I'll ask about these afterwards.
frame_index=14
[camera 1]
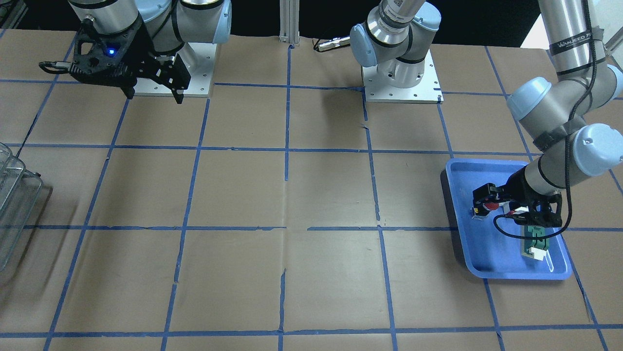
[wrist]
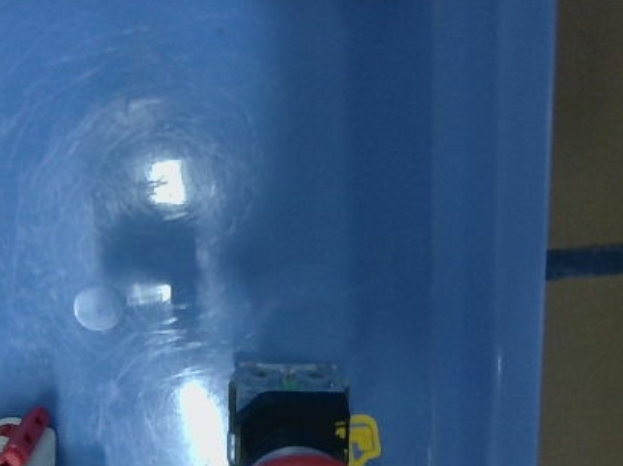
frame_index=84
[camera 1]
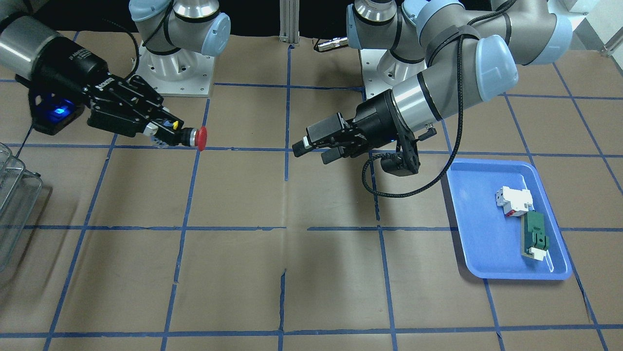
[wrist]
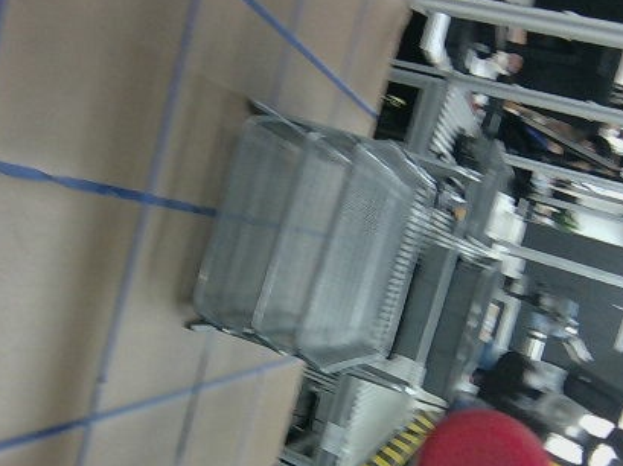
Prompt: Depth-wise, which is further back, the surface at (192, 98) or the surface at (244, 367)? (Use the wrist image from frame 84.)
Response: the surface at (244, 367)

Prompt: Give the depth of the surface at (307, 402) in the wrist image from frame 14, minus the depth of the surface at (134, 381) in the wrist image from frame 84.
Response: -40.5 centimetres

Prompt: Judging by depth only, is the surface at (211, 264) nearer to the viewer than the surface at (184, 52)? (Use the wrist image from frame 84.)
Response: no

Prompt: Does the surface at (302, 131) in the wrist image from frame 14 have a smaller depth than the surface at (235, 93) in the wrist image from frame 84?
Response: yes

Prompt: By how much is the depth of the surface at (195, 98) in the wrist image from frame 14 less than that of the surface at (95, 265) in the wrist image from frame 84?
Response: 32.6 centimetres

